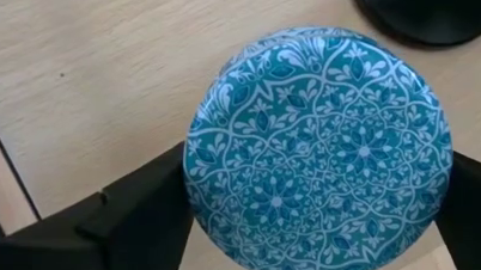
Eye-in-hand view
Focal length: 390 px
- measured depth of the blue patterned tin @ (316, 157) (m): 0.081
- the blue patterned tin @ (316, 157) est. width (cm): 5.7
